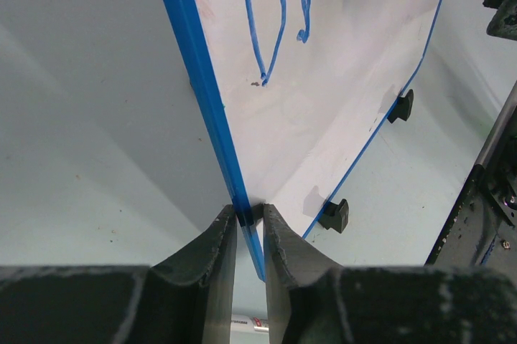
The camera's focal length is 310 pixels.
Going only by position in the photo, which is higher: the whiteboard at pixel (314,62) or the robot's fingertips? the whiteboard at pixel (314,62)
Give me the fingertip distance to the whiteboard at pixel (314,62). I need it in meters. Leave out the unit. 0.074
